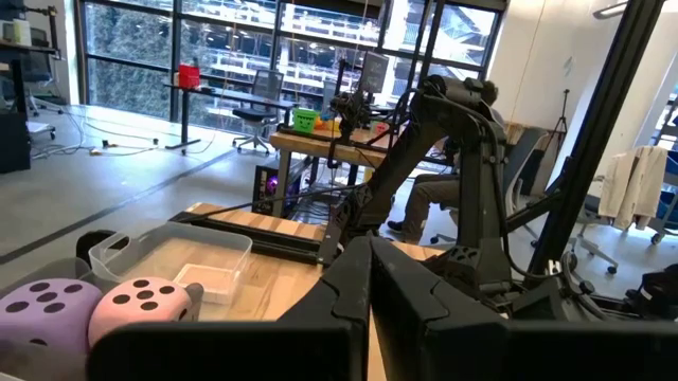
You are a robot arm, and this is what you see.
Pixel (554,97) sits 3.912 meters from the camera.
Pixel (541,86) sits 3.891 meters from the camera.
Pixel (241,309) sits 0.527 meters from the camera.
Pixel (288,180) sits 2.102 meters from the camera.
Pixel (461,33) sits 4.167 meters from the camera.
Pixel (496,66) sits 3.911 meters from the camera.
